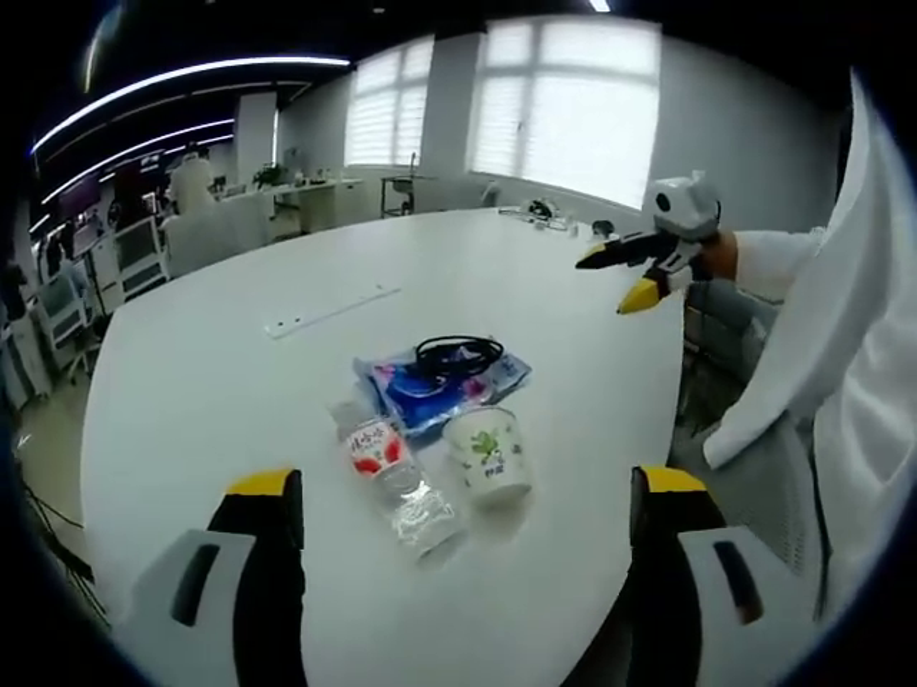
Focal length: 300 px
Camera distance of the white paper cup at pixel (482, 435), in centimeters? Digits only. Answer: 26
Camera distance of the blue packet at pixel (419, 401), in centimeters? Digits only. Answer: 33
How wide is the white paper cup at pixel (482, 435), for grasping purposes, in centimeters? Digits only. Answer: 6
